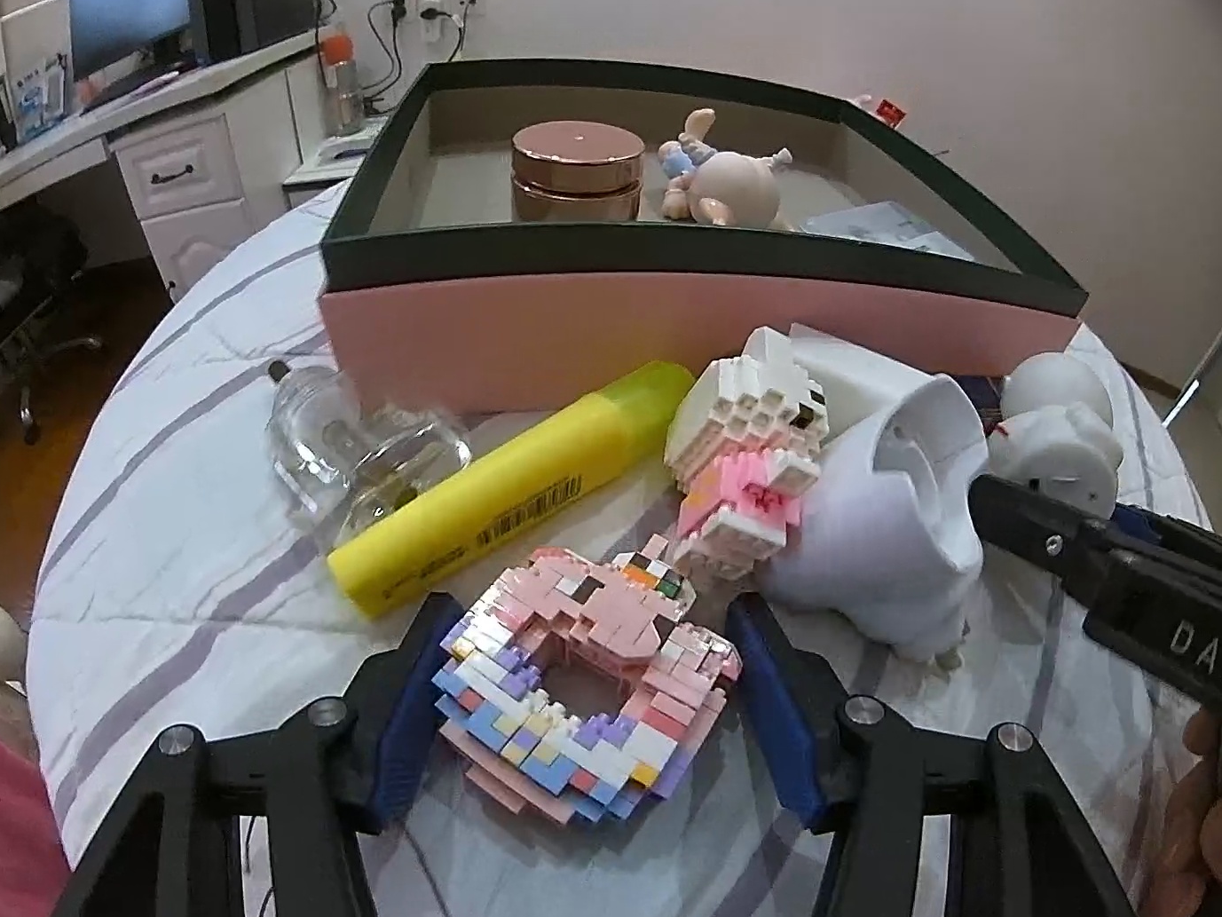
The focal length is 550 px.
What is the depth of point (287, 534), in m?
0.12
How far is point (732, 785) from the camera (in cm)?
9.7
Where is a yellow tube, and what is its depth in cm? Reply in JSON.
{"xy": [585, 445], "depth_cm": 12.6}
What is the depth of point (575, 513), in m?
0.14
